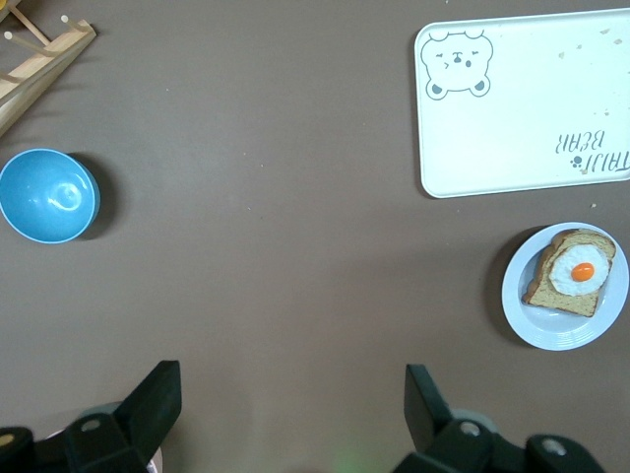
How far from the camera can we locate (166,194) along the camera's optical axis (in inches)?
23.61

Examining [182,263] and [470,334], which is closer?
[182,263]

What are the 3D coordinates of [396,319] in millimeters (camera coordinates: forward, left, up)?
(655, -134, -135)

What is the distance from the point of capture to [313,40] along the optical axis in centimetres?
57.9

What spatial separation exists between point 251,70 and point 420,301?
46.3 centimetres

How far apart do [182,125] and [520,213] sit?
56.8 cm

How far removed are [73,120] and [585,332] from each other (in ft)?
2.955

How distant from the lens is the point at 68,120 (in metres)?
0.574

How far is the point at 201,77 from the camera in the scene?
1.893 ft

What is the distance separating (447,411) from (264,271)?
52.8cm

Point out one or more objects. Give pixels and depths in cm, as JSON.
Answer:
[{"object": "tray", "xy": [522, 109], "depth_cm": 61.2}, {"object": "blue bowl", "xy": [48, 195], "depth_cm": 57.3}, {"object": "plate", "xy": [532, 326], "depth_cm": 64.4}]

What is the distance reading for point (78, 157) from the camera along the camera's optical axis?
0.583m

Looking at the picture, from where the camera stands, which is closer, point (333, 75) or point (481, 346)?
point (333, 75)

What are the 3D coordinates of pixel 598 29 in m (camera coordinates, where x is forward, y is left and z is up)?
(0.599, -0.443, 0.334)

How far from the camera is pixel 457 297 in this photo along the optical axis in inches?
25.83

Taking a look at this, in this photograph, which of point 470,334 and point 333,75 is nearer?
point 333,75

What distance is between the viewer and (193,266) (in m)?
0.619

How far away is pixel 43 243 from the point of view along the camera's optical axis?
60.0 cm
